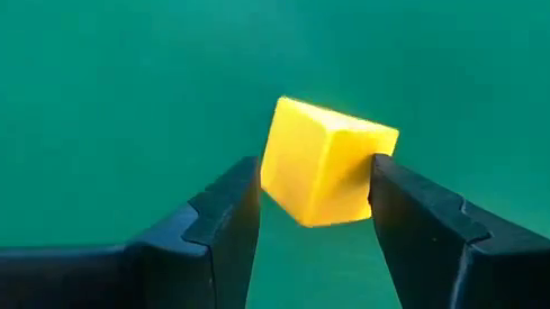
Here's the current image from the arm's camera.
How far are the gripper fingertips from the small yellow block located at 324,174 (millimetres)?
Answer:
About 8 millimetres straight-line.
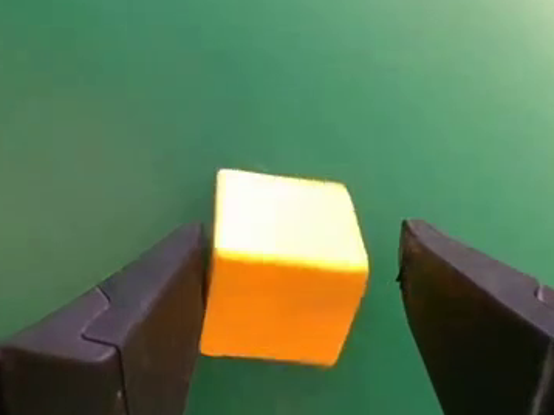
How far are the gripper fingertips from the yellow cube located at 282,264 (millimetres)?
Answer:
About 20 millimetres straight-line.
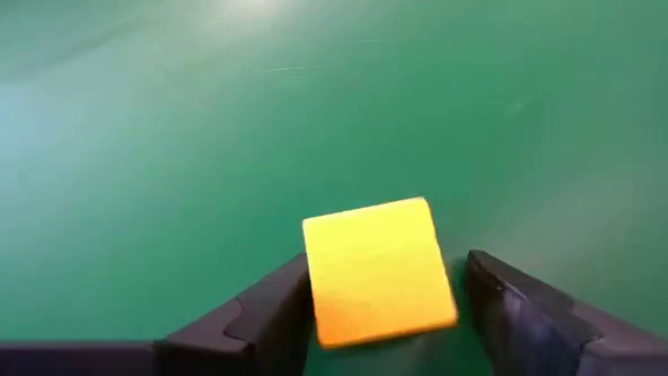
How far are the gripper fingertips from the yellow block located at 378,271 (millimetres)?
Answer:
About 32 millimetres straight-line.
